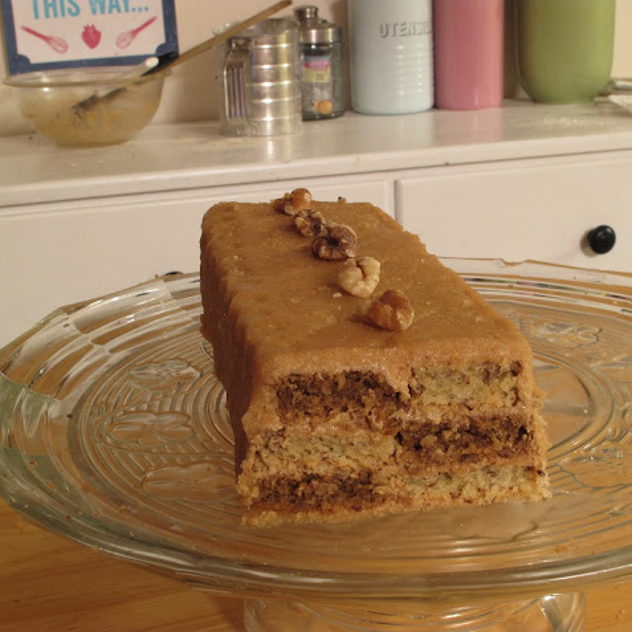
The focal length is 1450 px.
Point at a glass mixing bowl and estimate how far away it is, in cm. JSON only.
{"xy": [88, 104], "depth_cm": 193.8}
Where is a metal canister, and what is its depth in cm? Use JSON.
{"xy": [261, 81], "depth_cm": 197.8}
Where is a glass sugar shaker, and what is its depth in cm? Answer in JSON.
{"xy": [319, 65], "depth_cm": 209.9}
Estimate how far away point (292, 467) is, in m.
1.199
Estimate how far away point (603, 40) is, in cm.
214.8
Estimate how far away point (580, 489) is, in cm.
117.4
